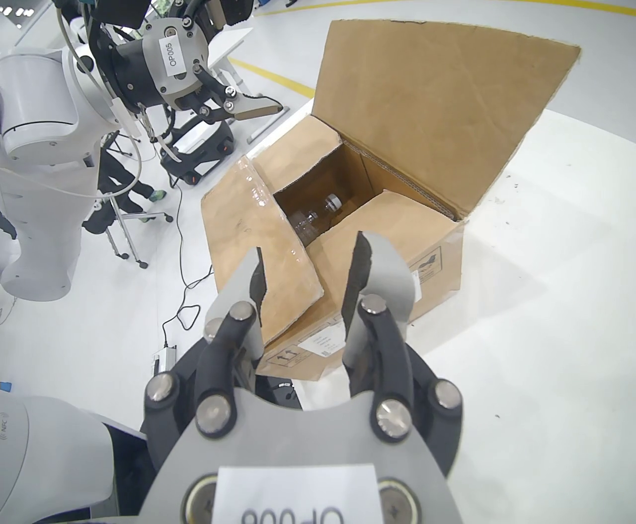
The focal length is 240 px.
Q: Quick one: the point at x=115, y=312 nearer the lens than the box at pixel x=348, y=238? Format: JSON
A: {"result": false}
Q: what is distance of the point at x=555, y=360 to the camera
Measure in cm. Format: JSON
A: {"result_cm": 22.8}
Q: Looking at this photo, is the point at x=299, y=281 farther from the camera than the point at x=568, y=274? Format: JSON
A: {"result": false}
Q: camera to the point at x=192, y=271 distance pls
Measure in cm. Format: JSON
A: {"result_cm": 161.5}
Q: Is the point at x=274, y=52 further away from the camera than the point at x=429, y=131? Format: JSON
A: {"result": true}
